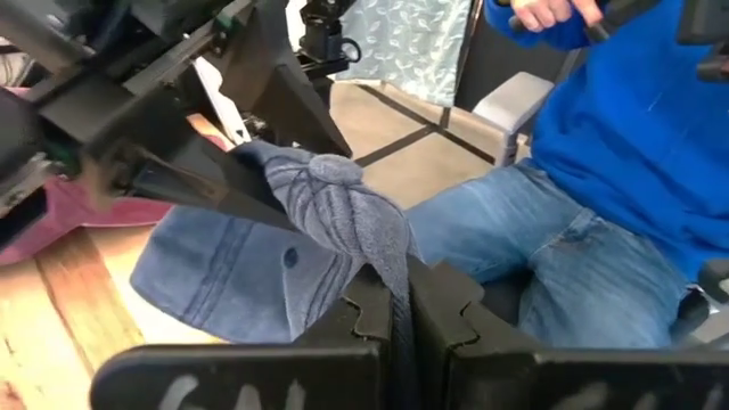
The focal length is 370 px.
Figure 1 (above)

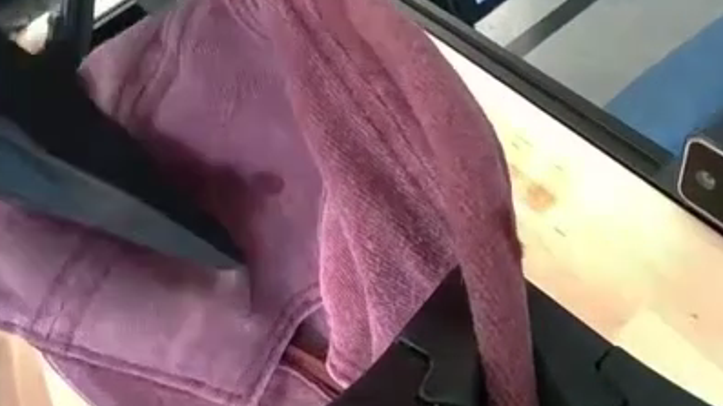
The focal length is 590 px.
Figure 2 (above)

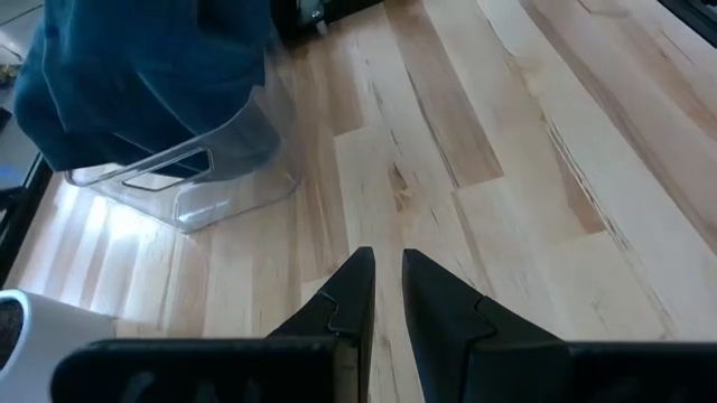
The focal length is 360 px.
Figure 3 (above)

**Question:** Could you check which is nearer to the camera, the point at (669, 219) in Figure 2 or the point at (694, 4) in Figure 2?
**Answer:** point at (669, 219) in Figure 2

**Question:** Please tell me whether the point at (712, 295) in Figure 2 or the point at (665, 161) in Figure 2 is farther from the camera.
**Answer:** point at (665, 161) in Figure 2

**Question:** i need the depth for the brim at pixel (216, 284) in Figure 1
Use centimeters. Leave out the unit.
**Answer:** 16.6

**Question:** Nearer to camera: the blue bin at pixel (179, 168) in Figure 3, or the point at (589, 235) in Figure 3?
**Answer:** point at (589, 235) in Figure 3

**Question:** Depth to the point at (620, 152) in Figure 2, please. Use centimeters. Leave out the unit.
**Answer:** 29.8

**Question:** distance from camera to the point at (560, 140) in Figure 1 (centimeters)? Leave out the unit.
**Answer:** 70.9

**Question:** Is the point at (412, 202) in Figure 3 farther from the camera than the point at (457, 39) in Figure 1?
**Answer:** no

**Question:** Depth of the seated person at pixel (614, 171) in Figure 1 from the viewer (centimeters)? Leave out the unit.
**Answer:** 63.5

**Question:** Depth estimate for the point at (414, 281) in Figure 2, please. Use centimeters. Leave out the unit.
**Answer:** 12.4

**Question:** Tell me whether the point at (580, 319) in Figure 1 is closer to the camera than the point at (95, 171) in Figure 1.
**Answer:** no

